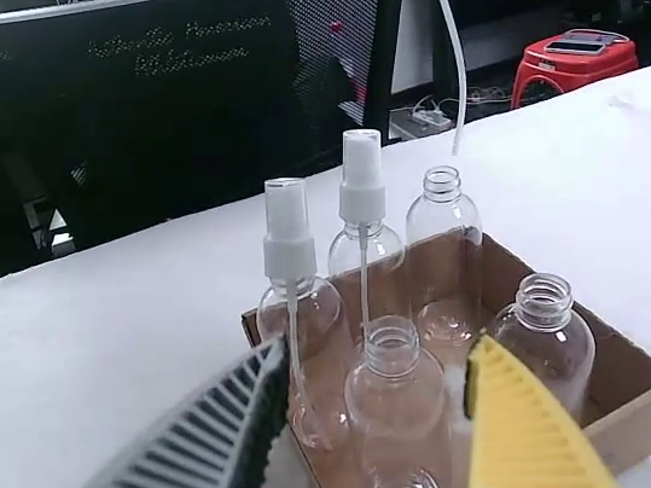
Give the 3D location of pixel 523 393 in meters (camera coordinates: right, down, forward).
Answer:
(0.040, 0.030, 0.110)

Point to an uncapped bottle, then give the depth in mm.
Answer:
(442, 234), 277 mm

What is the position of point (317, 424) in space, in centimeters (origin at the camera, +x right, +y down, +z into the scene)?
(-0.4, 9.2, 27.9)

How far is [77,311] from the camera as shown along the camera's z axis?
1.354 feet

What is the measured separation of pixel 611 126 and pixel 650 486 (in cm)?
39.4

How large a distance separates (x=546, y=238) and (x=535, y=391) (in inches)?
12.95

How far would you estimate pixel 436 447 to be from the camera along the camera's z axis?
21.4cm

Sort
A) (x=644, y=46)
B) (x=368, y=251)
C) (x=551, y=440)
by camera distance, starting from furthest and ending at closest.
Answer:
1. (x=644, y=46)
2. (x=368, y=251)
3. (x=551, y=440)

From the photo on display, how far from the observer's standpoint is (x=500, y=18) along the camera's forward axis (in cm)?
248.7

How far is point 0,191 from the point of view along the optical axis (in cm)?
170.3

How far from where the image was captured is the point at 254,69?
23.23 inches

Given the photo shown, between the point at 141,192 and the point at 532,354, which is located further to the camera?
the point at 141,192

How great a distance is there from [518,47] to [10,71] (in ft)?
8.446

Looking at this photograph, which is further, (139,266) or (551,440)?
(139,266)

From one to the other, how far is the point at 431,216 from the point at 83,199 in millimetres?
484

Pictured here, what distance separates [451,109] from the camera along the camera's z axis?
252.2 cm

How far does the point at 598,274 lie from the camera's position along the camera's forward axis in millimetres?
371

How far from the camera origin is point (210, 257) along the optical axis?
44.3 centimetres
